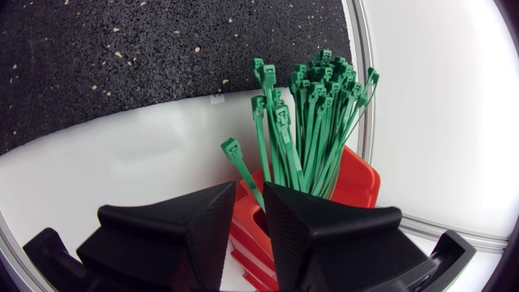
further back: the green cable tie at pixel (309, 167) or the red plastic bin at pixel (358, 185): the red plastic bin
